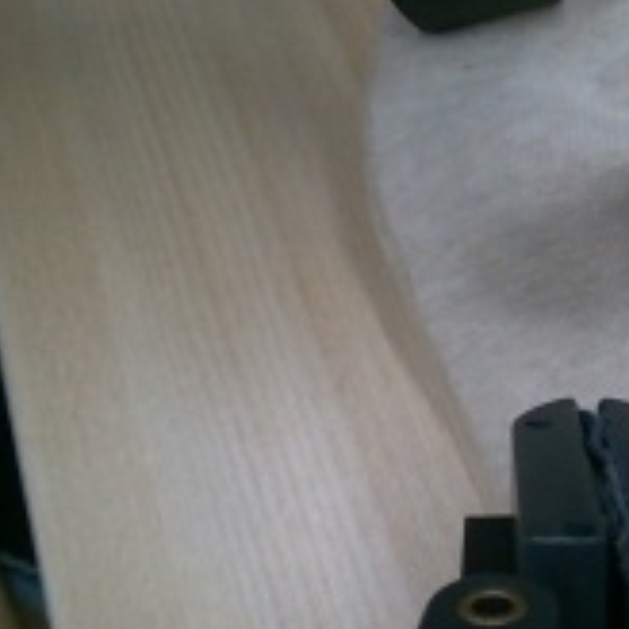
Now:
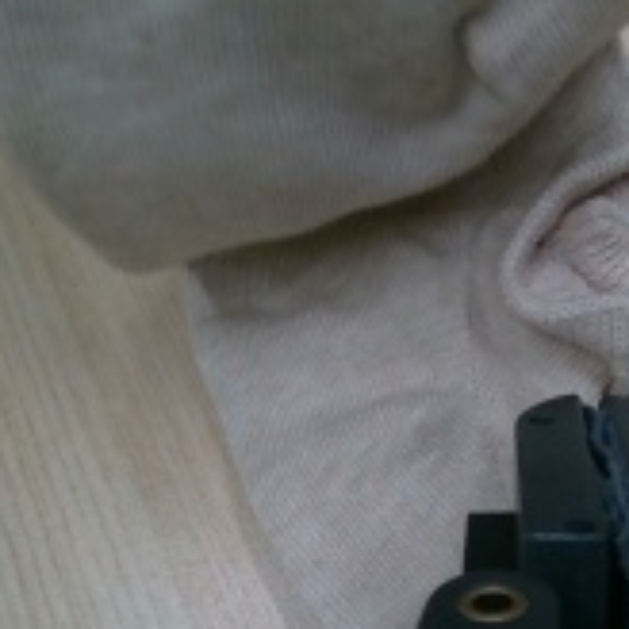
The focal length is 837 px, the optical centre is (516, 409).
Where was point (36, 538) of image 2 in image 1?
[297, 588]
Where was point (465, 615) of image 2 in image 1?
on the gripper
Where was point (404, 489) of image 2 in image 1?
out of view
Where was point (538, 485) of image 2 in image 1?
on the gripper
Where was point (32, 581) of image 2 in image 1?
out of view
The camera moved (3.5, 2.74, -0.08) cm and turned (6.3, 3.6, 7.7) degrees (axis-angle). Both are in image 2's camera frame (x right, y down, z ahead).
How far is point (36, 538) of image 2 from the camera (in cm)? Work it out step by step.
In image 1: (297, 588)
Lens distortion: small
With the camera's turn undone = (297, 588) rotated by (-6.3, -3.6, -7.7) degrees = (266, 724)
Shift in x = 266 - 36 = 230 px
Pixels from centre = 266 - 516 = -250 px
Depth = (focal length · move right - pixels from centre · move ahead) / shift = (837 · 3.5 - (-250) · (-0.08)) / 230 = (2929.5 - 20) / 230 = 2909.5 / 230 = 12.7 cm
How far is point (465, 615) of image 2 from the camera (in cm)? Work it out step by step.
In image 1: it moves with the camera, so can't triangulate
Depth by eye ≈ 5.8 cm
